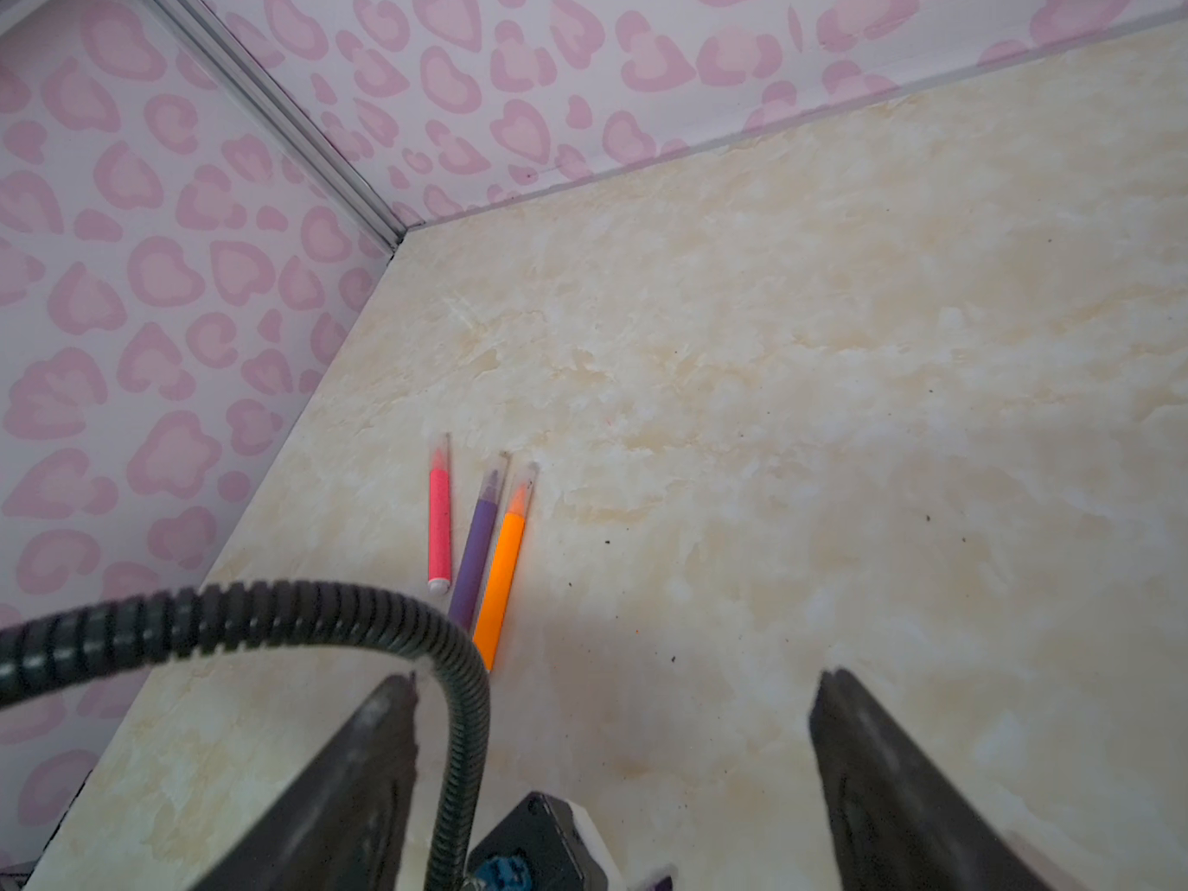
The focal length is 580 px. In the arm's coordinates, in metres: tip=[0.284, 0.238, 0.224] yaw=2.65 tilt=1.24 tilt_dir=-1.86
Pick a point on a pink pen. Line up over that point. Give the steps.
Pink pen: at (439, 522)
Where the gripper would land: (865, 827)
Offset right in the image ≈ -0.255 m
Offset up in the image ≈ 0.186 m
Image right, in the arm's axes = (cos(yaw), sin(yaw)) = (cos(2.65), sin(2.65)) = (-0.882, 0.472)
Image up, in the arm's axes = (-sin(yaw), cos(yaw)) = (-0.472, -0.882)
Move = offset right * image right + offset up * image up = -0.255 * (-0.882, 0.472) + 0.186 * (-0.472, -0.882) = (0.137, -0.284) m
Goal = tip + move = (0.284, 0.238) + (0.137, -0.284) = (0.421, -0.046) m
Distance to move = sqrt(0.137^2 + (-0.284)^2) = 0.315 m
Lined up before the move (within 0.02 m)? 0.315 >= 0.02, so no
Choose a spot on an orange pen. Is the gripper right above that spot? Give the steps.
Orange pen: at (504, 572)
Where the gripper would land: (865, 827)
Offset right in the image ≈ -0.190 m
Offset up in the image ≈ 0.137 m
Image right, in the arm's axes = (cos(yaw), sin(yaw)) = (cos(2.65), sin(2.65)) = (-0.882, 0.472)
Image up, in the arm's axes = (-sin(yaw), cos(yaw)) = (-0.472, -0.882)
Move = offset right * image right + offset up * image up = -0.190 * (-0.882, 0.472) + 0.137 * (-0.472, -0.882) = (0.103, -0.211) m
Goal = tip + move = (0.284, 0.238) + (0.103, -0.211) = (0.387, 0.027) m
Distance to move = sqrt(0.103^2 + (-0.211)^2) = 0.235 m
Lined up (within 0.02 m)? 0.235 >= 0.02, so no
